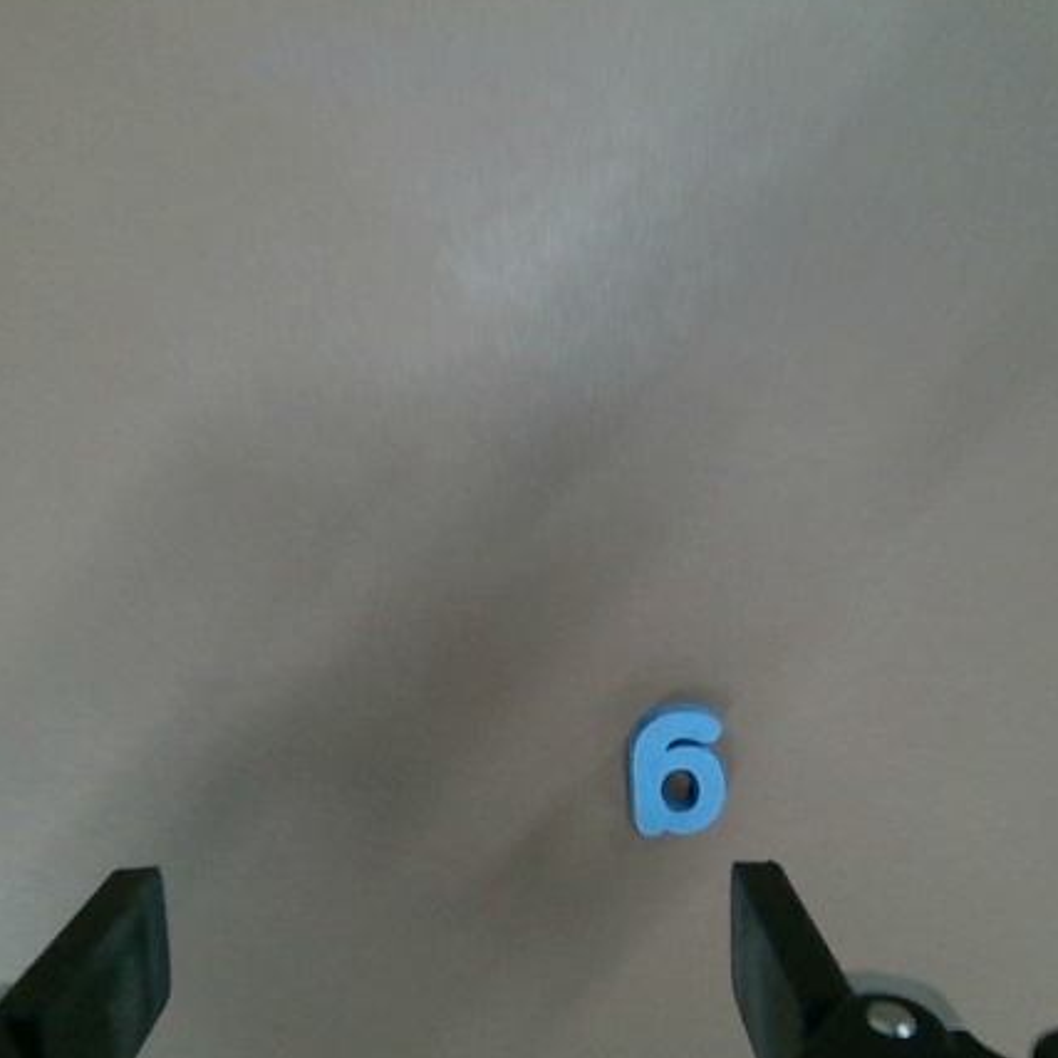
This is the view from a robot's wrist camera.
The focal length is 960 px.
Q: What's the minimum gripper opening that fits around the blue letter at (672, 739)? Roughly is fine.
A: 24 millimeters
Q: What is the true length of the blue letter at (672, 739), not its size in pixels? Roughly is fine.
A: 34 millimeters
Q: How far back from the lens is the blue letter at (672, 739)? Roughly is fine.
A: 254 millimeters
